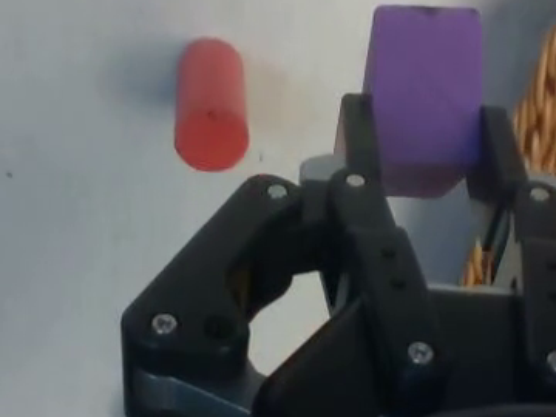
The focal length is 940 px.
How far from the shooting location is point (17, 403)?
511 mm

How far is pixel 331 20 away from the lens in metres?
0.402

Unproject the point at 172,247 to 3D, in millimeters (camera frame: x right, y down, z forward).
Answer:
(-52, 19, 460)

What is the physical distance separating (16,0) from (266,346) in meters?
0.216

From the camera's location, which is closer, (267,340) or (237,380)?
(237,380)

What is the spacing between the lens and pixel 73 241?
0.454 metres

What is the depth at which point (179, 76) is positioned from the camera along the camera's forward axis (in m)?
0.388

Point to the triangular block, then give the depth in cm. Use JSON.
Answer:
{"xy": [422, 98], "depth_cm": 22.1}

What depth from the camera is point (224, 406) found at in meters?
0.149

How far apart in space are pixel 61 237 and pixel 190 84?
123mm

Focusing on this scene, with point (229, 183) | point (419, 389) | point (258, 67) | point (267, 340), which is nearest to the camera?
point (419, 389)

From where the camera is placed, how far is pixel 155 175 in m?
0.437

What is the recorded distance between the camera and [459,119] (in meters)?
0.219

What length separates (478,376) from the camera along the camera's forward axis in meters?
0.139

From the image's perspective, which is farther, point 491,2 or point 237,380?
point 491,2

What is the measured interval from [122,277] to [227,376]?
32.4 centimetres

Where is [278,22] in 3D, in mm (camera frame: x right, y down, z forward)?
(0, -77, 401)
